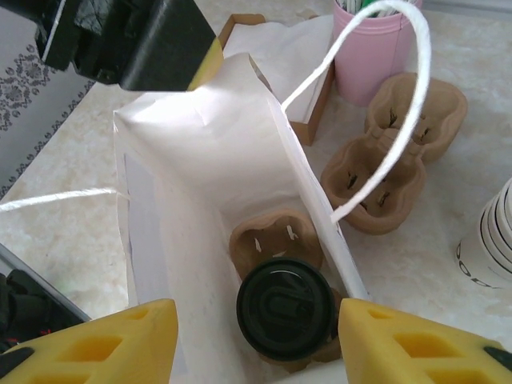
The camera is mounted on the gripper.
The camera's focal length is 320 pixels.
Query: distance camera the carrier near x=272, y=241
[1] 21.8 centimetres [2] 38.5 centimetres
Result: [2] 38.5 centimetres
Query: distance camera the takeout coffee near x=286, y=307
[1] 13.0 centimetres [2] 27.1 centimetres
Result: [2] 27.1 centimetres
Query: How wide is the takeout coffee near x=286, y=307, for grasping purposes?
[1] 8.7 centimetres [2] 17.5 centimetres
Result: [1] 8.7 centimetres
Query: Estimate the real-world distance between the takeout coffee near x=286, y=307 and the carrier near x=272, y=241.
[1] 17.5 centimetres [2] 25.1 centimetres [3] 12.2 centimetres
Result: [3] 12.2 centimetres
